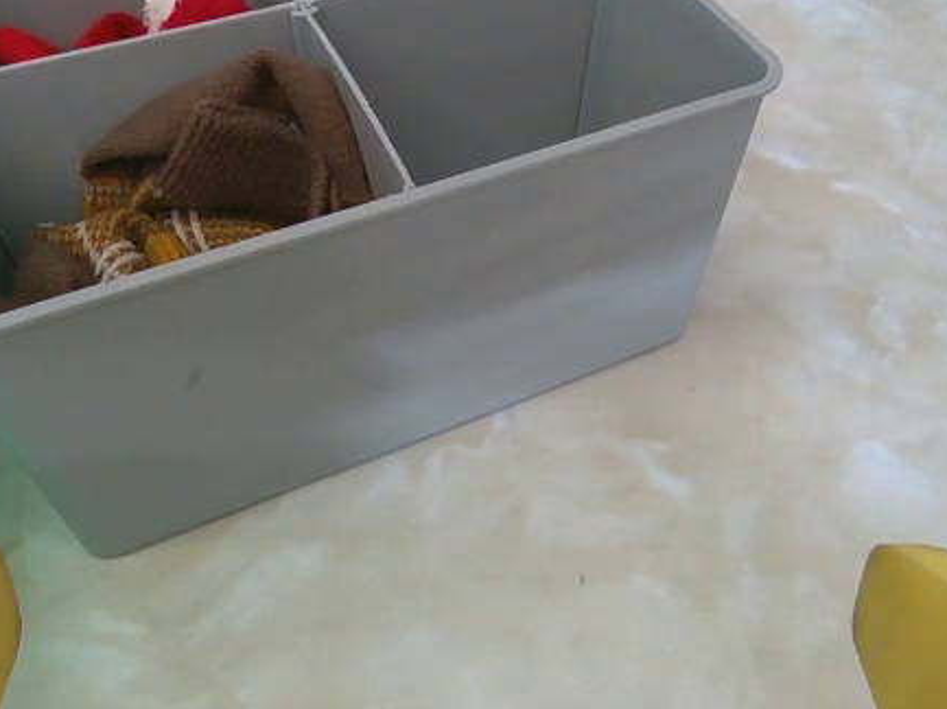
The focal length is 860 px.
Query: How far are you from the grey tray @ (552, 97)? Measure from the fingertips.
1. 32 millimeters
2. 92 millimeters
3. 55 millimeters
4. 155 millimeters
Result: 4. 155 millimeters
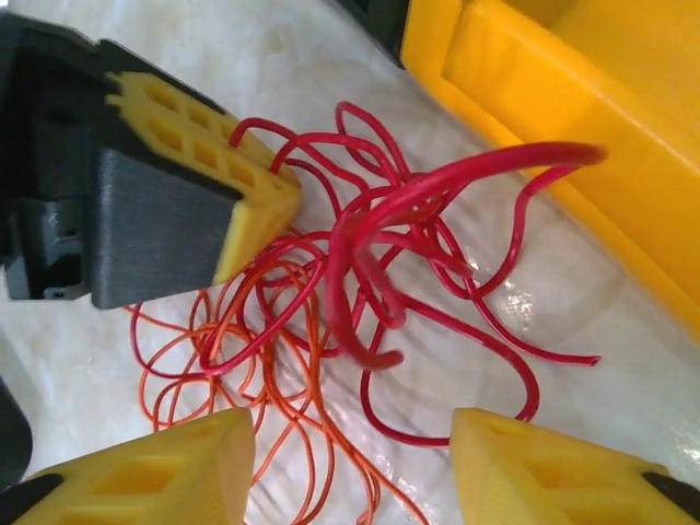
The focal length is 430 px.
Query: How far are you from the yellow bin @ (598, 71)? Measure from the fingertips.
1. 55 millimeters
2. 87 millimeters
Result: 2. 87 millimeters
